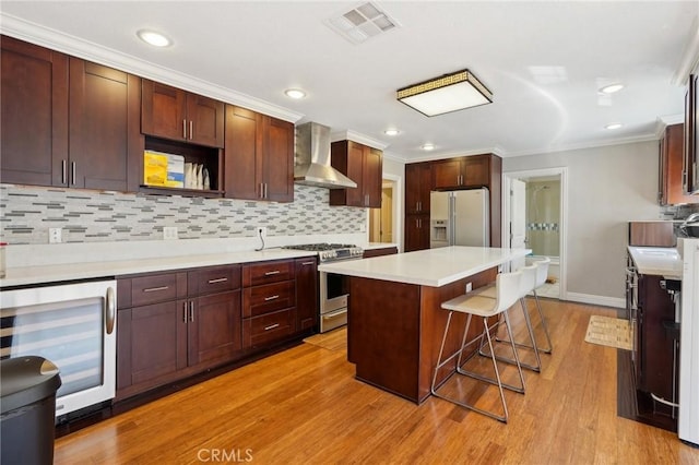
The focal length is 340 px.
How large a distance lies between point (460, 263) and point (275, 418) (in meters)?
1.62

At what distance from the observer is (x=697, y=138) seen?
2.11m

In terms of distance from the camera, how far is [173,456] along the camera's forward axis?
66.7 inches

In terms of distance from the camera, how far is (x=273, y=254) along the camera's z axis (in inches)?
123

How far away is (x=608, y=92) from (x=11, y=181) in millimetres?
4412

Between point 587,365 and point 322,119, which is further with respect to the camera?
point 322,119

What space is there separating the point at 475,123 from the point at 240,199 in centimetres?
277

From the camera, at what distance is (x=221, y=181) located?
3006 millimetres

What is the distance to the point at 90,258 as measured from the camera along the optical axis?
2.42 m

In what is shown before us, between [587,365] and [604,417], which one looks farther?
[587,365]

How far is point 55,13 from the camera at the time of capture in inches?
73.9

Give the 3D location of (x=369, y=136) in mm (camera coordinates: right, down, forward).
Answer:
(276, -1303, 4594)

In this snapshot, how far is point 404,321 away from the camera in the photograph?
2213 mm

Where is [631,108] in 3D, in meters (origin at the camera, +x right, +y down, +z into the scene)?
(2.79, -1.22, 3.32)

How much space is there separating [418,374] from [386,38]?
2144 mm

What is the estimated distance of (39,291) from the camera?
178cm

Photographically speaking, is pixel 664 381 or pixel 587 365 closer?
pixel 664 381

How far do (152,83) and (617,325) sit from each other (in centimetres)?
515

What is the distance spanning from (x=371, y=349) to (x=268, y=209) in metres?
2.04

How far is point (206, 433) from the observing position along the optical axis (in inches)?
74.1

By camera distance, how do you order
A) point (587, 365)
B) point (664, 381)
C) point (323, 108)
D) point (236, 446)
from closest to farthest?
point (236, 446) < point (664, 381) < point (587, 365) < point (323, 108)

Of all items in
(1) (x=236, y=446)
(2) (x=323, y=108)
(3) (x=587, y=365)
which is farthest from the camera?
(2) (x=323, y=108)

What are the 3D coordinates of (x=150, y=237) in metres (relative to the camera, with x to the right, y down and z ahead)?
(-1.64, 0.04, 2.77)
